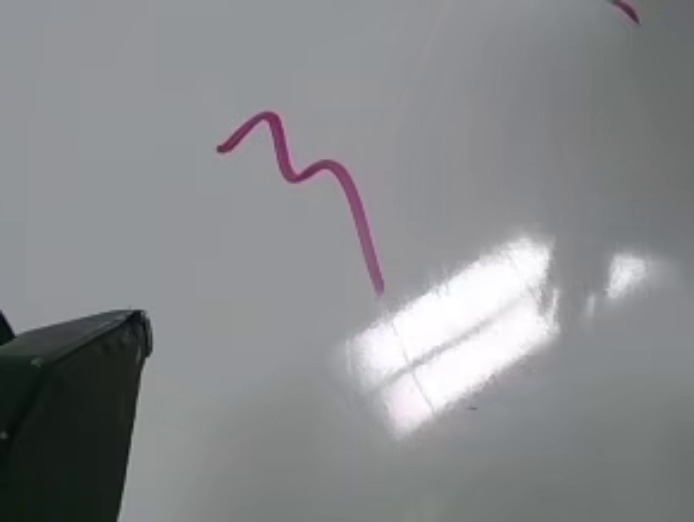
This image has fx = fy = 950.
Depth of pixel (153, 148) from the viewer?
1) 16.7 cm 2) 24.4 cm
1
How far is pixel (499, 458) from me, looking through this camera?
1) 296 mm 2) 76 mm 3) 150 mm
3
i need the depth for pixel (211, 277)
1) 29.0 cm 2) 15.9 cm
2
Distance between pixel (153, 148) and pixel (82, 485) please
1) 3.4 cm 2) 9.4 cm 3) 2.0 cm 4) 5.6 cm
2
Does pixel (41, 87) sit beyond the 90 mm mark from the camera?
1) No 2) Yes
2
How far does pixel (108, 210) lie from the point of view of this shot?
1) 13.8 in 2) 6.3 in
2
